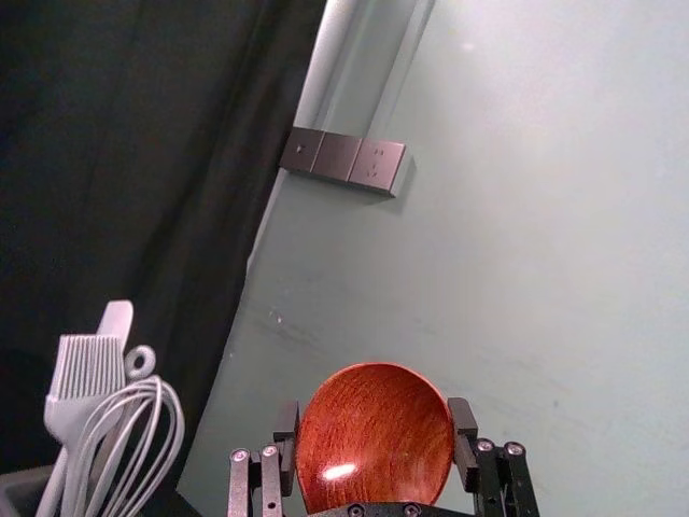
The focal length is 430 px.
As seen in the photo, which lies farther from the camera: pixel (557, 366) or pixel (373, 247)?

pixel (373, 247)

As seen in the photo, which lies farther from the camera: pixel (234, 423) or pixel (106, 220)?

pixel (234, 423)

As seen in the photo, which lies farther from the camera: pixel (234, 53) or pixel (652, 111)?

pixel (234, 53)

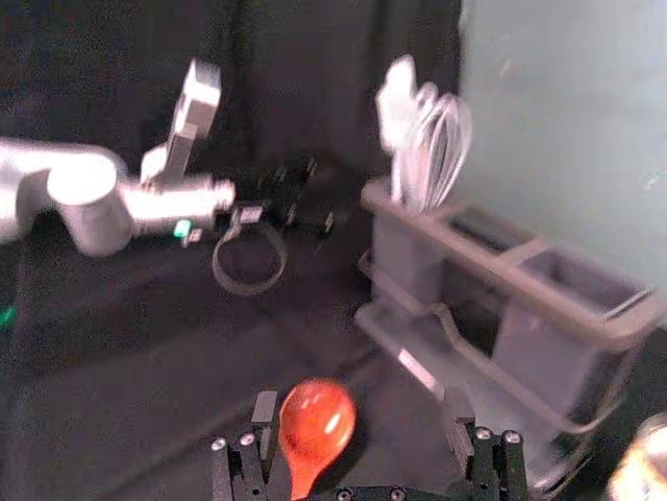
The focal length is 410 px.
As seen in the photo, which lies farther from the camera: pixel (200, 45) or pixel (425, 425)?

pixel (200, 45)

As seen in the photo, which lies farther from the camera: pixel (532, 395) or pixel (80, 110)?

pixel (80, 110)

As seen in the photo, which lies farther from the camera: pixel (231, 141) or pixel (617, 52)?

pixel (231, 141)

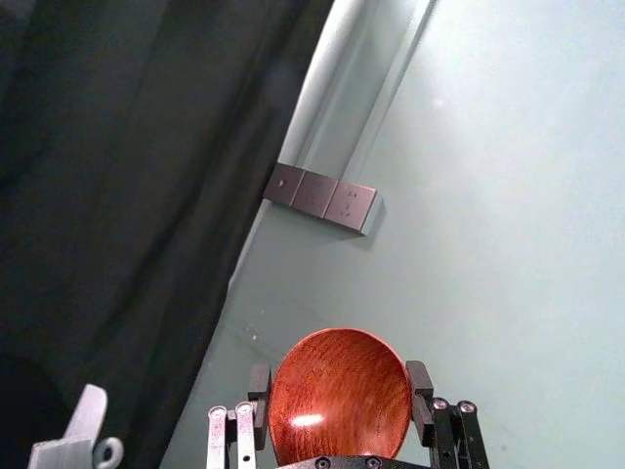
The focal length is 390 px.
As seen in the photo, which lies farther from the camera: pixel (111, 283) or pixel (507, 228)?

pixel (111, 283)

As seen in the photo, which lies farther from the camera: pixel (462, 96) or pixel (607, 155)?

pixel (462, 96)

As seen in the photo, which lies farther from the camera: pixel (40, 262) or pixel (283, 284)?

pixel (283, 284)

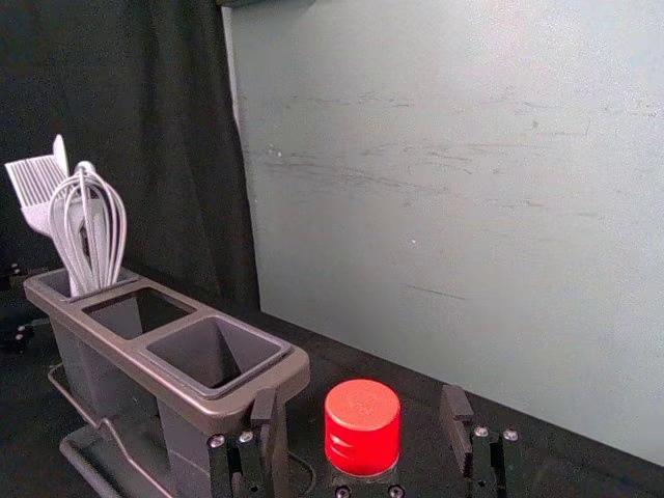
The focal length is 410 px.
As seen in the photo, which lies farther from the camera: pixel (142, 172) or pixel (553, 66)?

pixel (142, 172)

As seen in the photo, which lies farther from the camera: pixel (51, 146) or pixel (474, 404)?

pixel (51, 146)

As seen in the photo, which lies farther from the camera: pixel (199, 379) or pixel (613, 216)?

pixel (613, 216)

